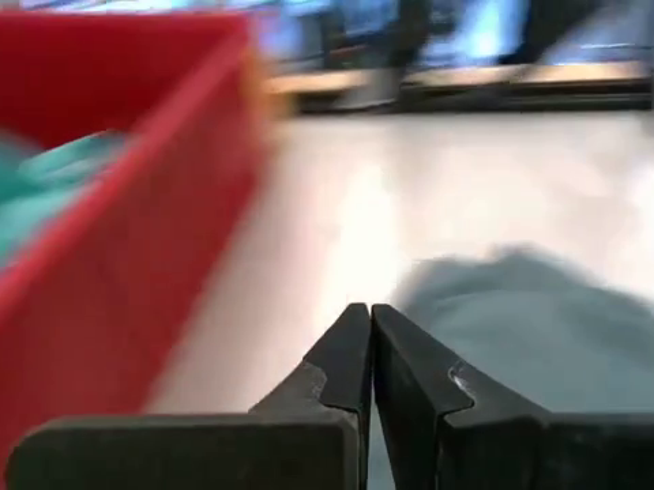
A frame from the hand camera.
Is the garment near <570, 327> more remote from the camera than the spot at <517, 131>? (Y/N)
N
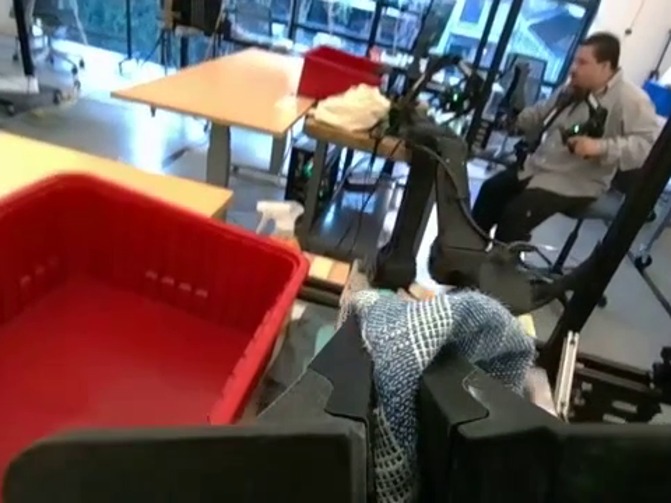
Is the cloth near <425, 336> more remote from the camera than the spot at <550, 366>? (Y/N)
N
